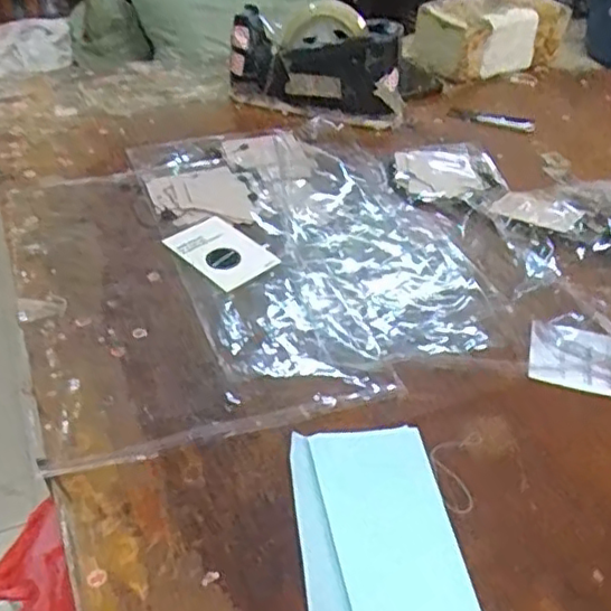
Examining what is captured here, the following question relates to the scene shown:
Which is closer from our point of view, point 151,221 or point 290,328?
point 290,328

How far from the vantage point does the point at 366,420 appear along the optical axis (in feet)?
1.56

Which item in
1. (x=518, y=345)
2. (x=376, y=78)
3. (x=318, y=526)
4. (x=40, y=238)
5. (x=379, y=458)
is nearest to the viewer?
(x=318, y=526)

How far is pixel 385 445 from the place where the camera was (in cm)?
46.1

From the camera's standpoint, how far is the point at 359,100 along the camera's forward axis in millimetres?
789

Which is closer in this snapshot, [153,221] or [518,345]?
[518,345]

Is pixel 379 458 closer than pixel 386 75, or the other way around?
pixel 379 458

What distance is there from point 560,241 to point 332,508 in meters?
0.34

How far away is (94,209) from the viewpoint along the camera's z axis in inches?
25.84

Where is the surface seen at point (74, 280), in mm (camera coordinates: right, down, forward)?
(-188, -21, 582)

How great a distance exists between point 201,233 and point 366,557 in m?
0.34

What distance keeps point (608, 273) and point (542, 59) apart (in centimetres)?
48.4

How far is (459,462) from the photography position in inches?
18.08

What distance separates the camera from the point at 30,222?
0.64m

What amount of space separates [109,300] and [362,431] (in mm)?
236

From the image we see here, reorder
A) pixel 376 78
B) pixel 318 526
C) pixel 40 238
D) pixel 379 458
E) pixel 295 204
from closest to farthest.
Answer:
pixel 318 526, pixel 379 458, pixel 40 238, pixel 295 204, pixel 376 78

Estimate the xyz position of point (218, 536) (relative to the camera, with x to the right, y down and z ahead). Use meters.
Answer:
(-0.050, 0.134, 0.412)

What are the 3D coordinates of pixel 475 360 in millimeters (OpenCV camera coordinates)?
(128, 42, 531)

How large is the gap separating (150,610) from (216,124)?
23.13 inches

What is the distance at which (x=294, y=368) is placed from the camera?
20.22 inches

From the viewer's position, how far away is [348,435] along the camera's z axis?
1.525 feet

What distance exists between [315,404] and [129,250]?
0.23 m

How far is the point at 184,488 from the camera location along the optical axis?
433 mm
